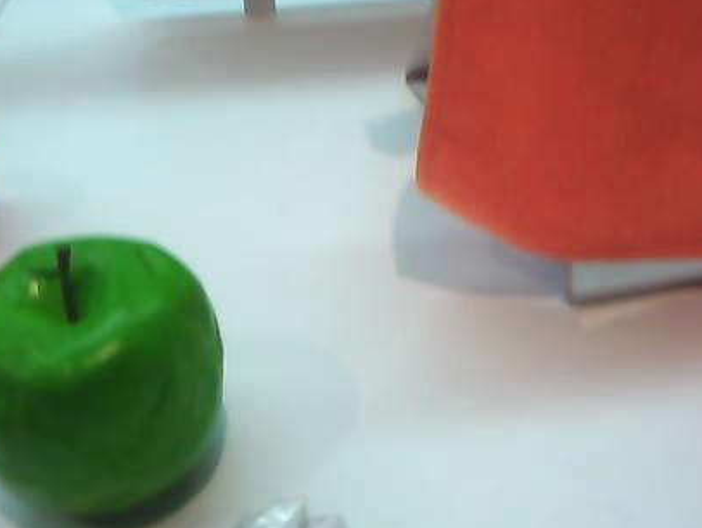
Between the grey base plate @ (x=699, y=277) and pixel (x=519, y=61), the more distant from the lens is the grey base plate @ (x=699, y=277).
